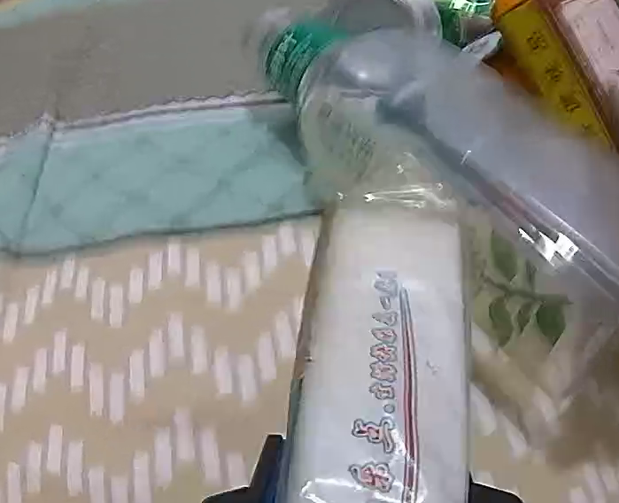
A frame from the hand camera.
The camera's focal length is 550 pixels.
Input: Looking at this photo, is point (64, 502) farther from the camera than point (37, 102)?
A) Yes
B) No
Output: B
Input: Work out which of point (231, 187) and point (442, 420) is closer to the camera.
A) point (231, 187)
B) point (442, 420)
Output: B
Input: Is point (177, 168) out past 0.46 m from the camera?
A) No
B) Yes
Output: A
Input: How far away from the viewer does point (73, 197) sit?
A) 0.111 m
B) 0.233 m
C) 0.053 m
Output: B
Input: How far into the scene is point (601, 468), counting from the camera?
A) 0.148 m
B) 0.074 m
C) 0.596 m
D) 0.297 m
Output: A
